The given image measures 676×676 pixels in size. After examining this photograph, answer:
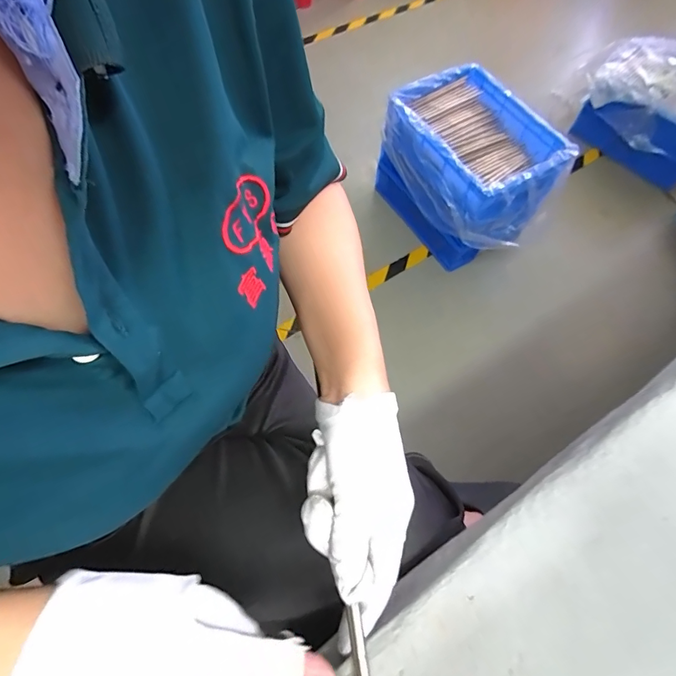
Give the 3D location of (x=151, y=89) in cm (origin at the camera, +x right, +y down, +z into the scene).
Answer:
(-7.7, -10.2, 17.9)

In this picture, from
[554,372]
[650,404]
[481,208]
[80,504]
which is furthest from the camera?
[554,372]

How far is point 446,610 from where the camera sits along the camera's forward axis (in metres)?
0.241

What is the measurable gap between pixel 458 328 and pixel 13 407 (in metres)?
1.575

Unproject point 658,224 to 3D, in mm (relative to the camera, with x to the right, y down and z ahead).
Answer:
(977, -346, 1328)

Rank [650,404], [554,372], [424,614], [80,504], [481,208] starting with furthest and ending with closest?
1. [554,372]
2. [481,208]
3. [650,404]
4. [424,614]
5. [80,504]

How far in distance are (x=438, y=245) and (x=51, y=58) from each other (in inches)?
45.46

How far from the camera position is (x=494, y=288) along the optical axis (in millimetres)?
1531

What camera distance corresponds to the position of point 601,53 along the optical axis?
130.5 cm

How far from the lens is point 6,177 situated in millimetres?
152

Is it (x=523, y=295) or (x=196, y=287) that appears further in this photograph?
(x=523, y=295)

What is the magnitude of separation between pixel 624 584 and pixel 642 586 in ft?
0.040

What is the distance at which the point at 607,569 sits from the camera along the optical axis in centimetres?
26.1

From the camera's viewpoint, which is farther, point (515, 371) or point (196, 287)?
point (515, 371)

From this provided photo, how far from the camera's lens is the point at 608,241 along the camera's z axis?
52.82 inches

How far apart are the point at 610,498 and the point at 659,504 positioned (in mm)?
35

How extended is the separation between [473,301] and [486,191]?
0.660 meters

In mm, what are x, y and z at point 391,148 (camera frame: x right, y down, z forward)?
(138, -493, 1132)

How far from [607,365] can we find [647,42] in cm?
94.3

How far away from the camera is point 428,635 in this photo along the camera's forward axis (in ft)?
0.774

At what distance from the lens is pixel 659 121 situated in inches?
48.90

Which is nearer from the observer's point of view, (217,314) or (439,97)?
(217,314)

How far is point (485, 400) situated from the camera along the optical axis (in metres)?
1.544
